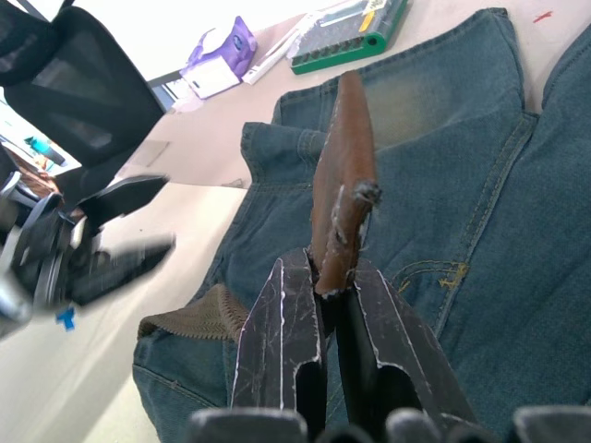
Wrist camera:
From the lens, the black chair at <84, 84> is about 0.901 m away.
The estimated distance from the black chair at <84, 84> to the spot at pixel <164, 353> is 0.885 m.
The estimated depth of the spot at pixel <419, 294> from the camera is 0.218 m.
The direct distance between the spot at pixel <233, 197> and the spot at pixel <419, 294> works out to 0.247 m.
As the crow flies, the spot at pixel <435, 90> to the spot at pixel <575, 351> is 0.235 m.
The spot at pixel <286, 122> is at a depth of 0.422 m.
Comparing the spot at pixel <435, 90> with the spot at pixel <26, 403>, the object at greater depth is the spot at pixel <26, 403>.
